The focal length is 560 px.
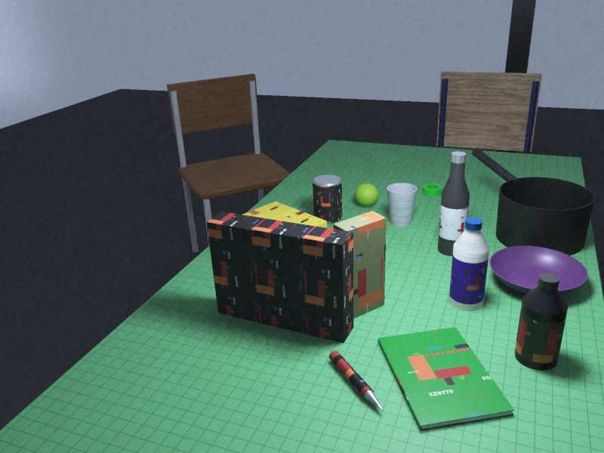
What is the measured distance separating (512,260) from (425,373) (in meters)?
0.421

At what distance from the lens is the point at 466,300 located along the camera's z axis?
105.7cm

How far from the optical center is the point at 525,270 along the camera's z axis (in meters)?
1.182

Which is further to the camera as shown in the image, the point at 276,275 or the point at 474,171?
the point at 474,171

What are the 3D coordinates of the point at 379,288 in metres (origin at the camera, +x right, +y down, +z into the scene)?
(0.148, 0.119, 1.070)

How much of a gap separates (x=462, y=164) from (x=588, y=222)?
31.9 cm

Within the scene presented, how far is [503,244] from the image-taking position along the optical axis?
1.299 metres

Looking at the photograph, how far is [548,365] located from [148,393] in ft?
2.113

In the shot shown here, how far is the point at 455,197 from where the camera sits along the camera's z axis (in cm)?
120.2

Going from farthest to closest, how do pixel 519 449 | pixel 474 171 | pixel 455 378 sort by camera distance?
pixel 474 171, pixel 455 378, pixel 519 449

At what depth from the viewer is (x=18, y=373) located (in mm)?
2070

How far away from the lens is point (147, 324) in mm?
1072

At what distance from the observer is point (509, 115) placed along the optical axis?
2489mm

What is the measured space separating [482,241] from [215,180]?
1666 mm

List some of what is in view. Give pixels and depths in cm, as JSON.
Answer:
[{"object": "box", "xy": [367, 260], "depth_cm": 102.4}, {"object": "bottle", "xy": [453, 205], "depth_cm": 121.0}, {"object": "can", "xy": [328, 198], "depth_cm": 140.6}]

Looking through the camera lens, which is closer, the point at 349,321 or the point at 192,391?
the point at 192,391

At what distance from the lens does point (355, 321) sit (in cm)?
105.2

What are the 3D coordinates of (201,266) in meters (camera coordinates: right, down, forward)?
(-0.228, 0.091, 1.267)
